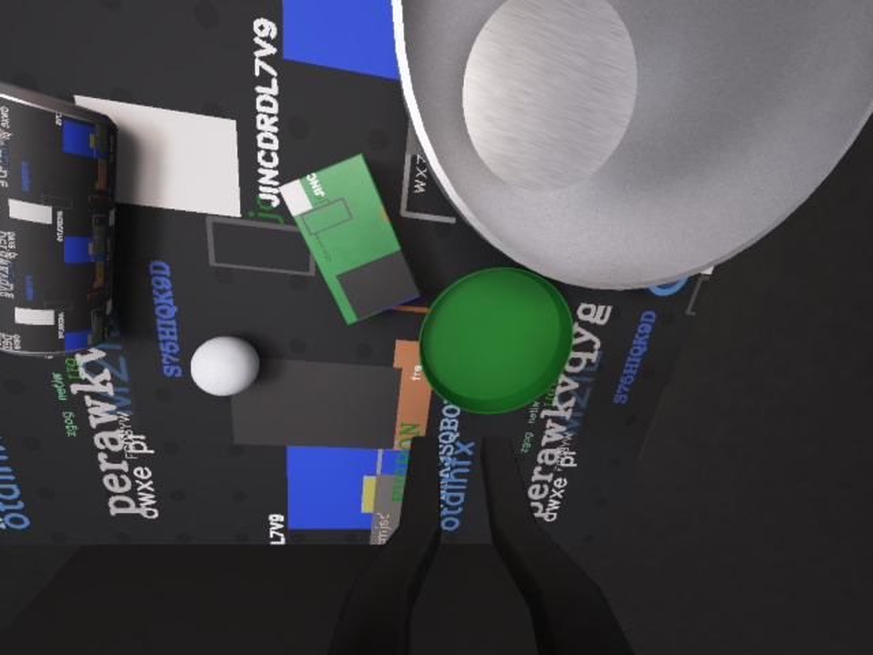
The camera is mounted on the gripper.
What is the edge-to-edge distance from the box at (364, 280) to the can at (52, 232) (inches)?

3.5 inches.

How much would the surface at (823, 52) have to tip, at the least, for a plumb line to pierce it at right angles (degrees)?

85 deg.

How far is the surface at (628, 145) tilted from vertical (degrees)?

41 deg.

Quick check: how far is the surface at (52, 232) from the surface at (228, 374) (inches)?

4.3 inches.

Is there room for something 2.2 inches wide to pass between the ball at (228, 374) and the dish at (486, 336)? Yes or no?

Yes.

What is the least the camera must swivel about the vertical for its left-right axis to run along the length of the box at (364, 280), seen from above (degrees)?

69 deg.

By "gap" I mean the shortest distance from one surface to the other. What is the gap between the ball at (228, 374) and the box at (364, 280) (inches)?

2.8 inches.

